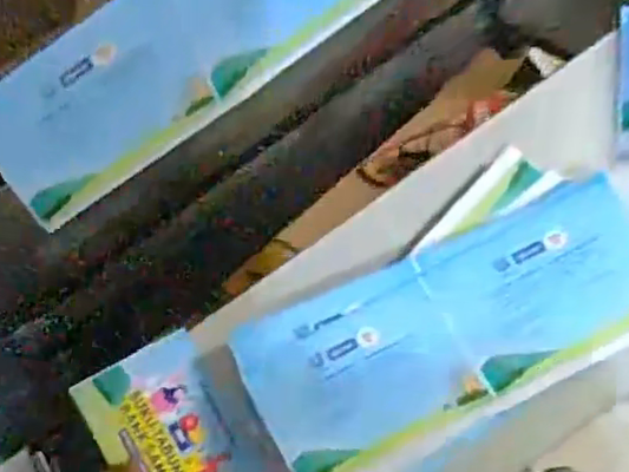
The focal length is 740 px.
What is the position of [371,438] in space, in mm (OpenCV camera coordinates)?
(41, 150, 548)

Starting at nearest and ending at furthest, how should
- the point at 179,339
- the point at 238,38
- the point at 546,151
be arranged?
the point at 238,38 → the point at 179,339 → the point at 546,151

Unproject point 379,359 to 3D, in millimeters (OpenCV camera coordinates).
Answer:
(46, 94, 563)

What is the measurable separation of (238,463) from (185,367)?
88mm

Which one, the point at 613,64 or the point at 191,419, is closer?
the point at 191,419

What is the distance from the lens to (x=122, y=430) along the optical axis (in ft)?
1.827

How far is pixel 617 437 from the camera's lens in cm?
127.5

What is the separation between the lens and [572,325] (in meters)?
0.570

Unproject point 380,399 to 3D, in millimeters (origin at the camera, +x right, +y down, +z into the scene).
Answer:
(47, 122, 555)

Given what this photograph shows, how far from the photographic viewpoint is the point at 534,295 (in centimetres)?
57.9

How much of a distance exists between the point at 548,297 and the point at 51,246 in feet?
1.258

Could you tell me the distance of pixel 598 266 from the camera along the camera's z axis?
58.9cm

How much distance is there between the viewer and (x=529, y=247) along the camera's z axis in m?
0.594

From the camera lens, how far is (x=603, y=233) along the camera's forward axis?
23.79 inches

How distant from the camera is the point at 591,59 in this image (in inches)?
26.99

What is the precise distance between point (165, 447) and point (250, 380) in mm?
90

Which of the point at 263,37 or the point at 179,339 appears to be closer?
the point at 263,37

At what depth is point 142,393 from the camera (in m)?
0.573

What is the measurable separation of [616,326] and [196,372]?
0.308m

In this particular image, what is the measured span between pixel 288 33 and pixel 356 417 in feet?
0.912

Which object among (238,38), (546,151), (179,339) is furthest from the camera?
(546,151)

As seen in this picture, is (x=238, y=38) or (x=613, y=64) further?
(x=613, y=64)

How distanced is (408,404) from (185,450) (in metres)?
0.175
